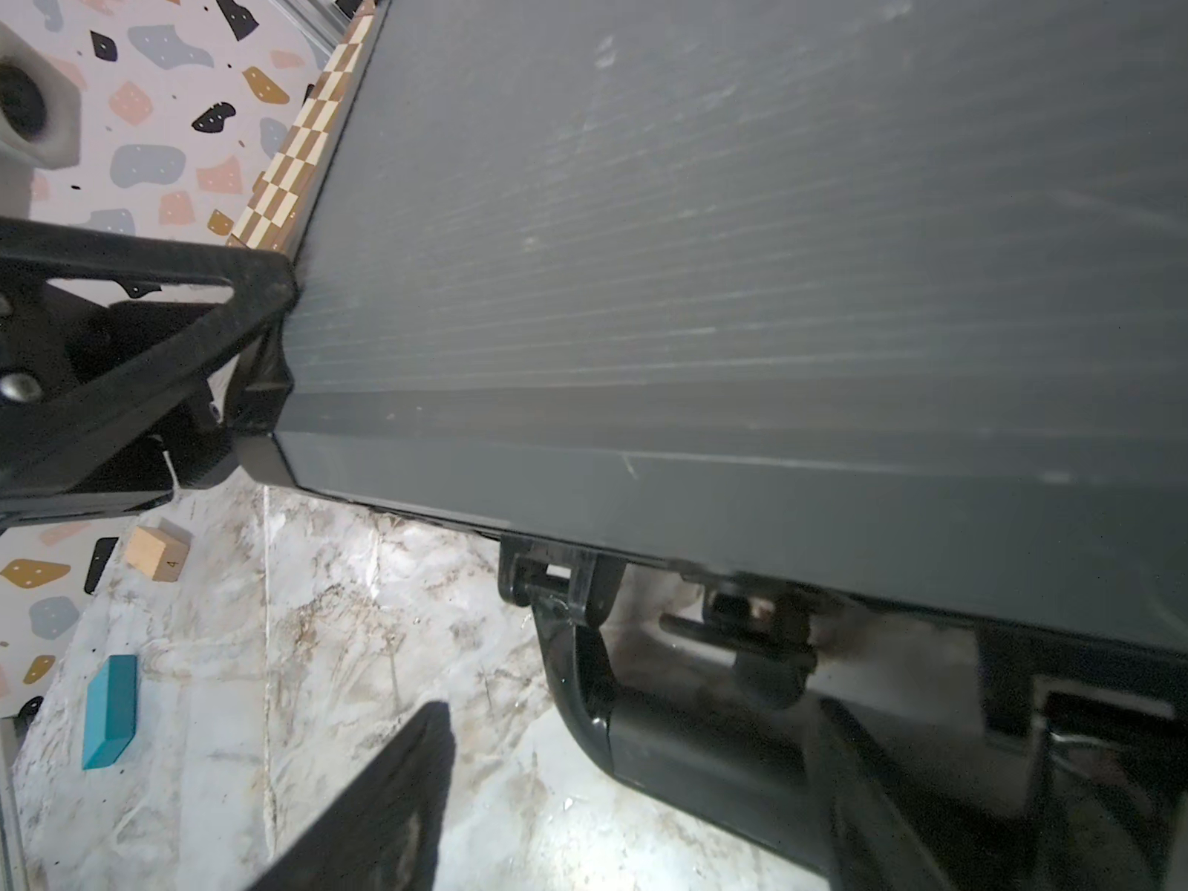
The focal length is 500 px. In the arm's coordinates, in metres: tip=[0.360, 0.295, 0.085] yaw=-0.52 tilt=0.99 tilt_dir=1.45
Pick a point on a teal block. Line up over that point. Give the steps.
Teal block: at (113, 684)
Where the gripper would land: (734, 713)
Offset right in the picture ≈ -0.438 m
Offset up in the picture ≈ 0.002 m
Picture right, in the arm's axes = (cos(yaw), sin(yaw)) = (cos(-0.52), sin(-0.52)) = (0.868, -0.497)
Picture up, in the arm's axes = (-sin(yaw), cos(yaw)) = (0.497, 0.868)
Move = offset right · picture right + offset up · picture up = -0.438 · (0.868, -0.497) + 0.002 · (0.497, 0.868) = (-0.379, 0.219) m
Target = tip + move = (0.360, 0.295) + (-0.379, 0.219) = (-0.019, 0.514) m
Length of the move = √((-0.379)² + 0.219²) = 0.438 m
Lined up before moving (within 0.02 m)? 0.438 ≥ 0.02, so no
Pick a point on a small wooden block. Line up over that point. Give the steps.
Small wooden block: at (153, 552)
Where the gripper would land: (734, 713)
Offset right in the picture ≈ -0.429 m
Offset up in the picture ≈ 0.084 m
Picture right, in the arm's axes = (cos(yaw), sin(yaw)) = (cos(-0.52), sin(-0.52)) = (0.868, -0.497)
Picture up, in the arm's axes = (-sin(yaw), cos(yaw)) = (0.497, 0.868)
Move = offset right · picture right + offset up · picture up = -0.429 · (0.868, -0.497) + 0.084 · (0.497, 0.868) = (-0.331, 0.286) m
Target = tip + move = (0.360, 0.295) + (-0.331, 0.286) = (0.029, 0.581) m
Length of the move = √((-0.331)² + 0.286²) = 0.437 m
Lined up before moving (within 0.02 m)? 0.437 ≥ 0.02, so no
